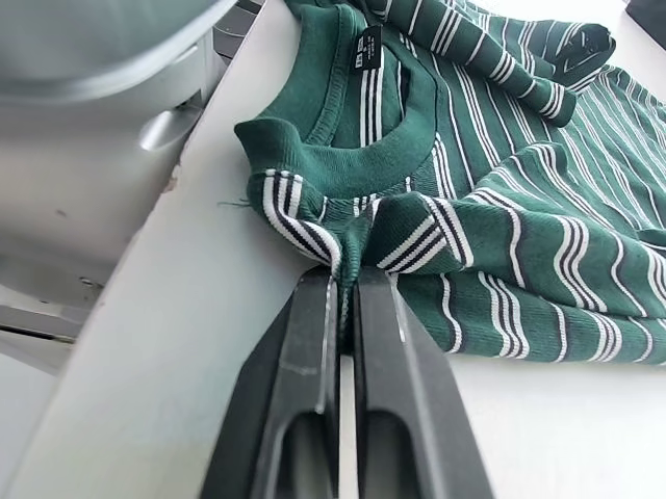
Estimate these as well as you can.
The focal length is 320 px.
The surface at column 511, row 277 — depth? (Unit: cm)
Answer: About 12.3 cm
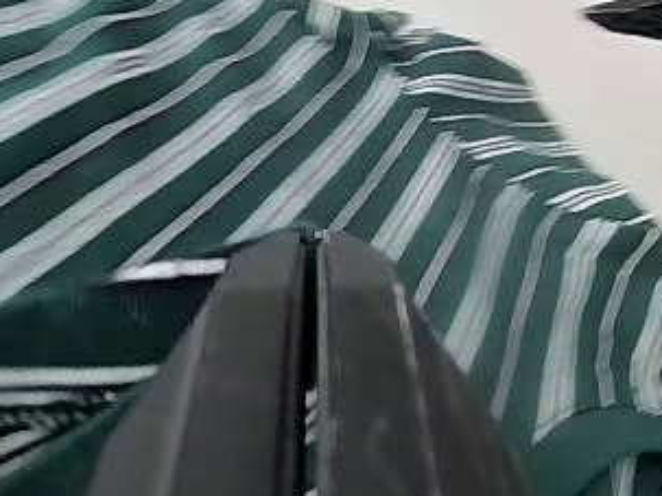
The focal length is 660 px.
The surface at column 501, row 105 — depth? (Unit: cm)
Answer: About 33.8 cm
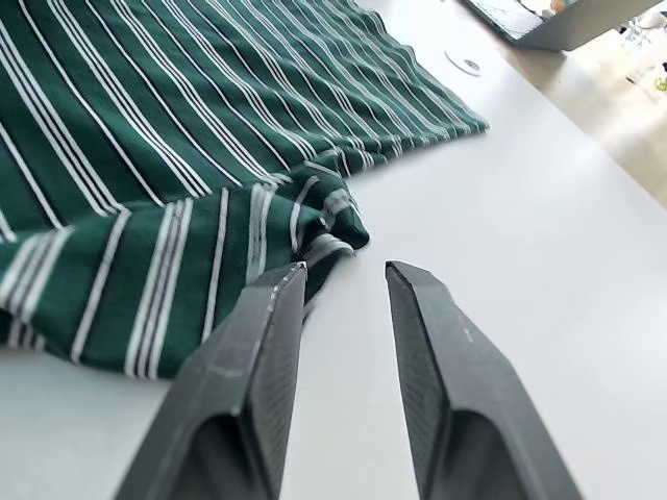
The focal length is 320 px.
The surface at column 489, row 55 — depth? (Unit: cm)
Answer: About 44.9 cm
